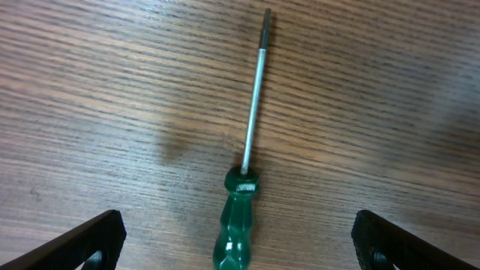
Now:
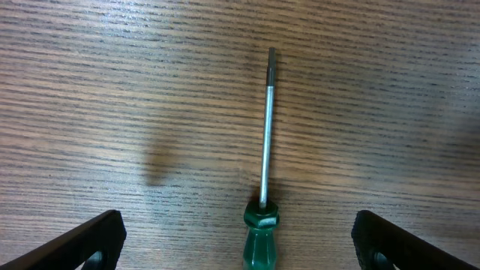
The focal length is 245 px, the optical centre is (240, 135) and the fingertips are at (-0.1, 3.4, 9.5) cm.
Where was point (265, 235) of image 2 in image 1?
[243, 200]
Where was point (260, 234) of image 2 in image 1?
[238, 199]
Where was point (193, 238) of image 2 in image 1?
[173, 199]
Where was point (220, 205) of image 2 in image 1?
[202, 169]
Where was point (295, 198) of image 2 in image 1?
[277, 169]
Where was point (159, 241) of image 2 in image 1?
[140, 198]
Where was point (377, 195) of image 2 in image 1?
[359, 175]
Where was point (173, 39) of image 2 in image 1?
out of view
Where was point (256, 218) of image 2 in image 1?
[236, 182]
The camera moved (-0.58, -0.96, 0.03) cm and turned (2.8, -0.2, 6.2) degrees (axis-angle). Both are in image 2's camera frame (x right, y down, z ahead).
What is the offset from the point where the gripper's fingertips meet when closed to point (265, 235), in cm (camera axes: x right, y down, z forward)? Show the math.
Same point in image 1: (243, 200)
Lens distortion: small
With the camera's turn undone = (243, 200) rotated by (-2.8, 0.2, -6.2) degrees = (252, 212)
Parallax in y = 212 - 235 = -23 px
Pixels from centre = 212 - 135 = 77 px
Depth = (focal length * move down - pixels from centre * move ahead) / parallax = (245 * (-0.96) - 77 * 0.03) / (-23) = (-235.2 - 2.31) / (-23) = -237.51 / (-23) = 10.3 cm
Right of the camera = (x - centre x) * depth / focal length = (265 - 240) * 10.3 / 245 = 1.1 cm
Down from the camera = (y - centre y) * depth / focal length = (235 - 135) * 10.3 / 245 = 4.2 cm
From the fingertips = (right, down, depth) - fingertips = (1.1, 4.2, 10.3) - (-0.1, 3.4, 9.5) = (1.2, 0.8, 0.8) cm
Would the fingertips close on that exact spot? maybe
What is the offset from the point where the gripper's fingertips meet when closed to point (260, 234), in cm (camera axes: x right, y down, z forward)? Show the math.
Same point in image 1: (238, 199)
Lens distortion: small
With the camera's turn undone = (238, 199) rotated by (-2.8, 0.2, -6.2) degrees = (247, 212)
Parallax in y = 212 - 234 = -22 px
Pixels from centre = 212 - 135 = 77 px
Depth = (focal length * move down - pixels from centre * move ahead) / parallax = (245 * (-0.96) - 77 * 0.03) / (-22) = (-235.2 - 2.31) / (-22) = -237.51 / (-22) = 10.8 cm
Right of the camera = (x - centre x) * depth / focal length = (260 - 240) * 10.8 / 245 = 0.9 cm
Down from the camera = (y - centre y) * depth / focal length = (234 - 135) * 10.8 / 245 = 4.4 cm
From the fingertips = (right, down, depth) - fingertips = (0.9, 4.4, 10.8) - (-0.1, 3.4, 9.5) = (1.0, 1.0, 1.3) cm
Would the fingertips close on that exact spot? maybe
